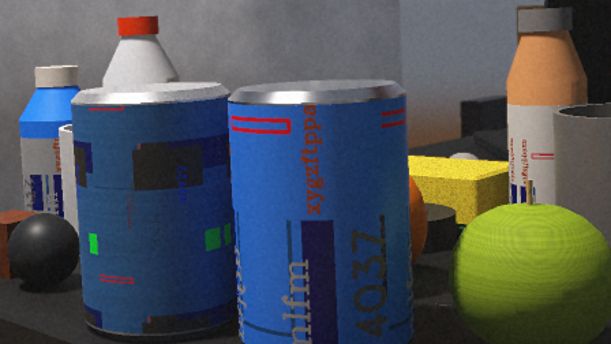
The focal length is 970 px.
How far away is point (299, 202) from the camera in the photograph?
0.378 metres

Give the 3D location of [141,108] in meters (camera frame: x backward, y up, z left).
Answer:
(-0.407, 0.027, 0.070)

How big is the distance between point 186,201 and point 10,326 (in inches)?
4.84

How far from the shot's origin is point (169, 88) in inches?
17.06

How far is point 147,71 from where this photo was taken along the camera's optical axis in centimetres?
67.8

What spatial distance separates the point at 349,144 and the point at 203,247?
3.57 inches

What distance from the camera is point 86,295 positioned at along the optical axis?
1.436 feet

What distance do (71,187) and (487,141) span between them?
0.511 meters

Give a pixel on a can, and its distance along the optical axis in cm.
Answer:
(154, 209), 41.4 cm

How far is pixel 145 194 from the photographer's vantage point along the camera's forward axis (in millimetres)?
413

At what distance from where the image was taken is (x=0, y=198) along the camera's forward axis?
1011 millimetres

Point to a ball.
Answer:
(44, 250)

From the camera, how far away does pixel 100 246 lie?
423 millimetres

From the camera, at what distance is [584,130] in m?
0.504

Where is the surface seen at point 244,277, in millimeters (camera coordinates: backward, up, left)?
(-400, -43, 25)
